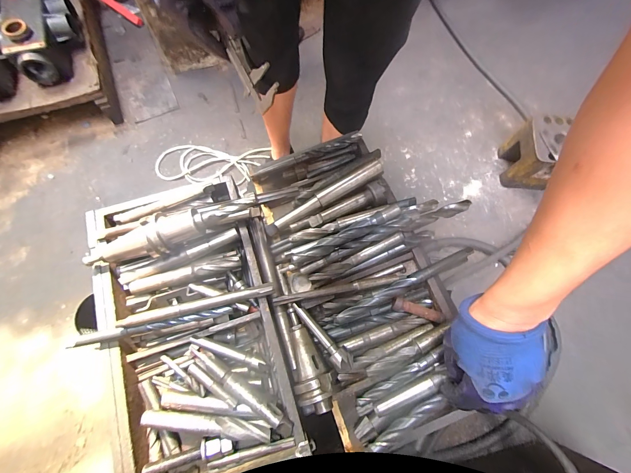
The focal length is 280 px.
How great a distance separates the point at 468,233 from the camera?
92.6 centimetres

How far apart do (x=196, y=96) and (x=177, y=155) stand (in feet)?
0.850

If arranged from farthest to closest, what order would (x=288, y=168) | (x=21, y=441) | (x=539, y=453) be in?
1. (x=21, y=441)
2. (x=539, y=453)
3. (x=288, y=168)

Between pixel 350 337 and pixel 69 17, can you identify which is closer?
pixel 350 337

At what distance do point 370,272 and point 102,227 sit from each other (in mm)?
422

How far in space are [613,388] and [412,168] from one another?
2.788 feet

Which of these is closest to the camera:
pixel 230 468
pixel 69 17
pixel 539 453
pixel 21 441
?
pixel 230 468

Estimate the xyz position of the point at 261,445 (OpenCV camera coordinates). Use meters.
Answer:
(-0.073, 0.281, 0.381)

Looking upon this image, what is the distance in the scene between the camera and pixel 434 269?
42.6cm

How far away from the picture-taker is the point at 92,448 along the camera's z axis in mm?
748

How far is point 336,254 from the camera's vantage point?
426mm

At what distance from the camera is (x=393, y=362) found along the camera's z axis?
0.396 metres

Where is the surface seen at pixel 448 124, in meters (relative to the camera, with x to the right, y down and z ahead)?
(0.495, -0.417, 1.054)

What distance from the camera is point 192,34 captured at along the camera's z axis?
1.164 ft

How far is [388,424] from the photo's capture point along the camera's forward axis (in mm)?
383

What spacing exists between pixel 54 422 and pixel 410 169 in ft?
4.218

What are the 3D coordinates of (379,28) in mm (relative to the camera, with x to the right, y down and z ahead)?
(112, -364, 496)

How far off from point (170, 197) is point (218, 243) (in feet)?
0.343

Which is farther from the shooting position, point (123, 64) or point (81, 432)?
point (123, 64)

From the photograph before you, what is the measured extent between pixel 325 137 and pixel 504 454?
36.33 inches

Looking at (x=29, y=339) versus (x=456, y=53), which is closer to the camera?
(x=29, y=339)

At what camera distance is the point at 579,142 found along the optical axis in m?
0.205

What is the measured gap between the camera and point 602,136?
0.610ft
